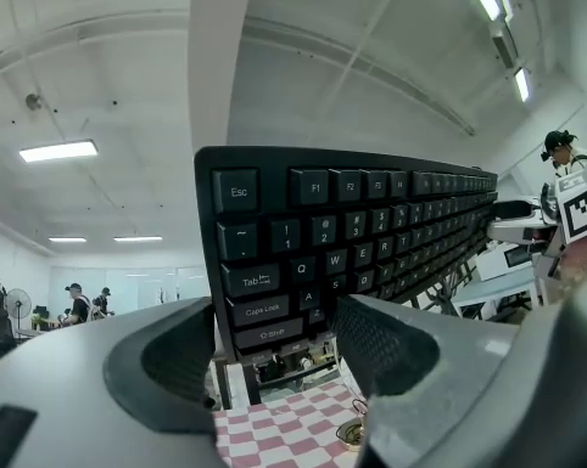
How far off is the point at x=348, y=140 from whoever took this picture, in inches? About 114.5 in.
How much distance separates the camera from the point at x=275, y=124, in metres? About 2.287 m.
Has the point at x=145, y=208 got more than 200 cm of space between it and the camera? Yes.
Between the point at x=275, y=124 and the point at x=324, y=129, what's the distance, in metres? About 0.786 m.
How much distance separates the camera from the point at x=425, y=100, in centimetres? About 216.4 cm.
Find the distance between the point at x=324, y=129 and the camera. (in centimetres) About 254.9 cm.
